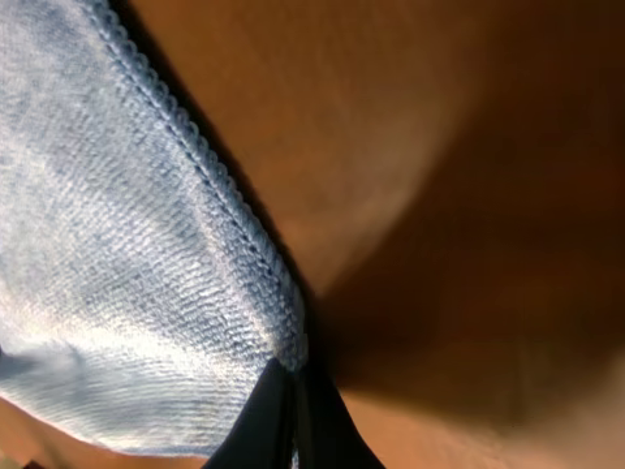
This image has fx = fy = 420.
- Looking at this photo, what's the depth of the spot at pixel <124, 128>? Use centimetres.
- 9.1 cm
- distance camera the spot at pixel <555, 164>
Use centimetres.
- 5.1 cm
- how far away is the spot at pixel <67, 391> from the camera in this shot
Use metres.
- 0.193 m
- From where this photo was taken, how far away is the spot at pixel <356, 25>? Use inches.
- 2.2 in
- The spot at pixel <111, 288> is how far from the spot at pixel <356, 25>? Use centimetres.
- 10.8 cm
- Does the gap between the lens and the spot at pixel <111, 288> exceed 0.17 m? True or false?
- false
